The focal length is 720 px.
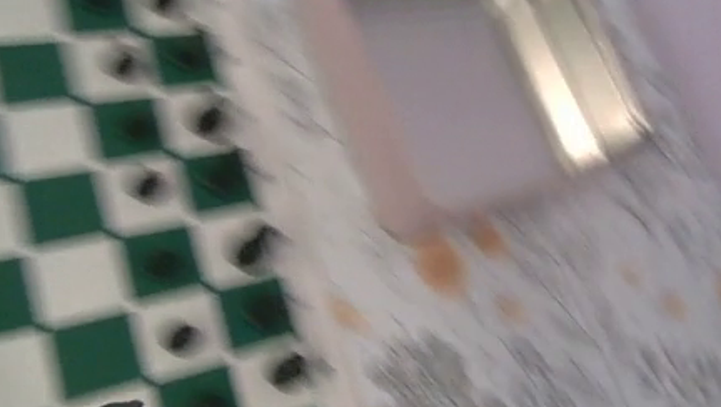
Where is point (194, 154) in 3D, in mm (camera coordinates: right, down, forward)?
(-87, -27, 405)

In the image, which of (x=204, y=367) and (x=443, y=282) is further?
(x=443, y=282)

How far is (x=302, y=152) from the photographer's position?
1.395ft

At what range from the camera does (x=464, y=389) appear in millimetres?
406

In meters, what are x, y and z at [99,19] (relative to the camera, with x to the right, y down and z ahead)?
(-0.139, -0.100, 0.415)

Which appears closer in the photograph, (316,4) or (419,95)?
(316,4)

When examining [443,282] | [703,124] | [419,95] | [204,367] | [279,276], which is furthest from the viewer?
[703,124]

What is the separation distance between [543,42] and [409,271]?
207 mm

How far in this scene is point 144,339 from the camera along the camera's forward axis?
366 mm

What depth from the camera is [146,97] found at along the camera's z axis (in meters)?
0.41

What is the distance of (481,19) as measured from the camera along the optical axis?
1.665 feet

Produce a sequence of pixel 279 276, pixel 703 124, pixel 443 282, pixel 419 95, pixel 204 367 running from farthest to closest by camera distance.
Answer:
pixel 703 124 > pixel 419 95 > pixel 443 282 > pixel 279 276 > pixel 204 367

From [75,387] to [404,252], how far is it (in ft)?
0.58

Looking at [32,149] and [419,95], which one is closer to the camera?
[32,149]

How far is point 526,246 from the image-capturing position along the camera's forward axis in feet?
1.48

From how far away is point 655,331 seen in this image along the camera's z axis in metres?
0.46

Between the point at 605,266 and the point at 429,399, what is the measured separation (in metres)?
0.16

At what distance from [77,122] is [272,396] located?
17.0 cm

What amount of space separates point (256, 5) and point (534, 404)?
293 millimetres

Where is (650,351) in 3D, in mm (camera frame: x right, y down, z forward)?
(192, 99, 453)

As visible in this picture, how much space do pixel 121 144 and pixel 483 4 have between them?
0.879ft

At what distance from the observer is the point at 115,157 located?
392mm

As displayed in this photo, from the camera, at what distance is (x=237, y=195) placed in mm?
404
